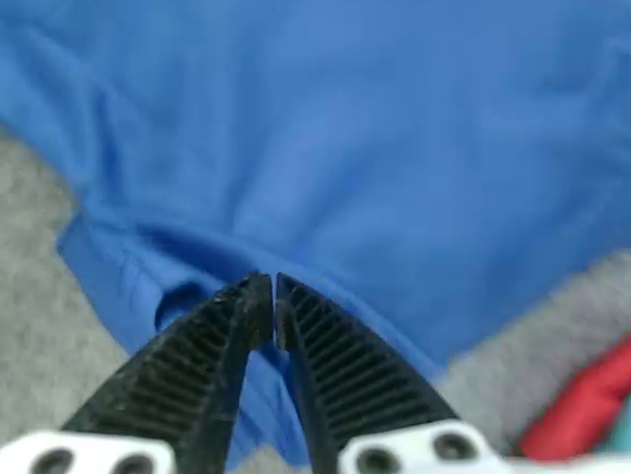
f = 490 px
the spot at (366,403) camera distance: 8.8 cm
the spot at (459,175) camera range: 17.5 cm
the spot at (443,273) depth value: 18.5 cm
sensor-to-spot at (318,77) distance: 16.1 cm
depth at the spot at (542,52): 16.6 cm
the spot at (348,259) distance from viewpoint: 18.0 cm
distance the spot at (443,273) to the spot at (459,175): 3.7 cm
sensor-to-spot at (259,246) distance: 17.3 cm
